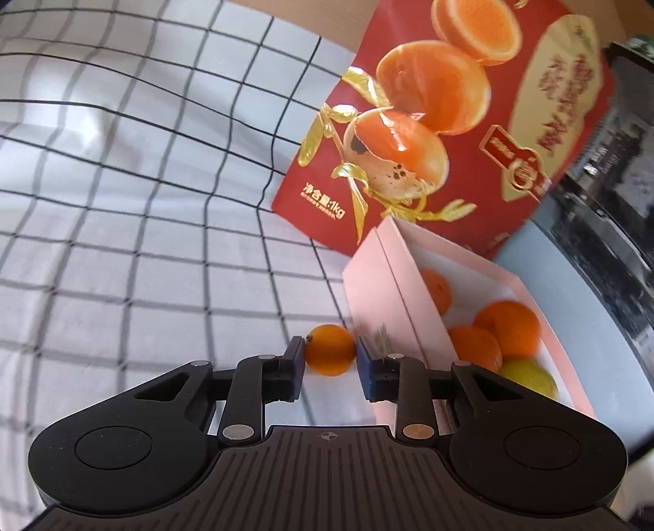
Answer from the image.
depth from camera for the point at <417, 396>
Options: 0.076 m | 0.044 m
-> 0.076 m
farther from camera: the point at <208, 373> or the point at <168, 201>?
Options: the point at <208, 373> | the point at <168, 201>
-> the point at <168, 201>
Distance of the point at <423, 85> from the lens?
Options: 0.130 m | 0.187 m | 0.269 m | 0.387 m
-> 0.187 m
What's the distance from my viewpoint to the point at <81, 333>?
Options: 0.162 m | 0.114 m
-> 0.114 m
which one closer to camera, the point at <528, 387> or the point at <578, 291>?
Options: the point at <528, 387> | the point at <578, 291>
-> the point at <528, 387>
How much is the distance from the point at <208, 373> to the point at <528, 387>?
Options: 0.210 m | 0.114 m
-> 0.210 m
